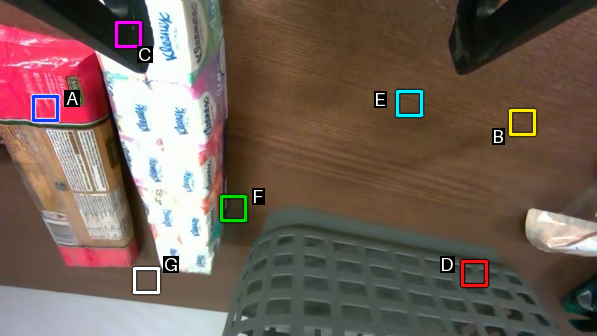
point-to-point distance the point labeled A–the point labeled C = 205 millimeters
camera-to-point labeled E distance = 261 millimeters
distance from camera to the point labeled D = 332 millimeters
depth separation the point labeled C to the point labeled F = 277 millimeters
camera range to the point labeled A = 226 millimeters
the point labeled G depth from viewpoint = 483 millimeters
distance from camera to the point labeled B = 273 millimeters
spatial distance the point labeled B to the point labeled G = 543 millimeters
